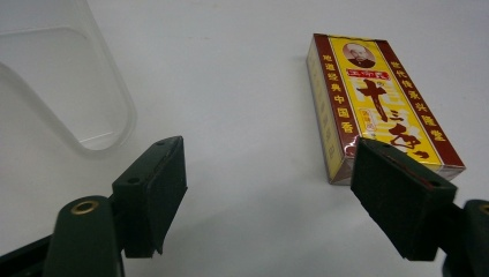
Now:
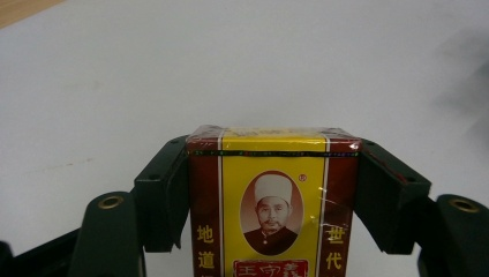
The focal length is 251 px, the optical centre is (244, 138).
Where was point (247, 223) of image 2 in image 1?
moved
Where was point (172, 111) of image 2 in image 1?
[275, 27]
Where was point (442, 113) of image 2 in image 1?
out of view
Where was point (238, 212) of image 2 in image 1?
moved
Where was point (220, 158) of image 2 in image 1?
moved
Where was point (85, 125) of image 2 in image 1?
[205, 22]
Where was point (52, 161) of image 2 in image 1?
[177, 33]
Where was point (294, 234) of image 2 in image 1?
moved
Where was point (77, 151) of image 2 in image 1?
[198, 33]
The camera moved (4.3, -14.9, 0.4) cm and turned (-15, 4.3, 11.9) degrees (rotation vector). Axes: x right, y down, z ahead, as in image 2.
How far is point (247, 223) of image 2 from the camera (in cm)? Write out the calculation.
In image 1: it moved, so can't triangulate
Estimated depth ≈ 8.2 cm
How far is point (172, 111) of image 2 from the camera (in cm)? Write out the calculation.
In image 1: (275, 27)
Lens distortion: small
Without the rotation = (275, 27) rotated by (15, -4.3, -11.9) degrees = (225, -66)
Disparity in y = -66 - 111 = -177 px
Pixels from centre = -66 - 138 = -204 px
Depth = (focal length · move down - pixels from centre · move ahead) / disparity = (251 · (-14.9) - (-204) · 0.4) / (-177) = (-3739.9 - (-81.6)) / (-177) = -3658.3 / (-177) = 20.7 cm
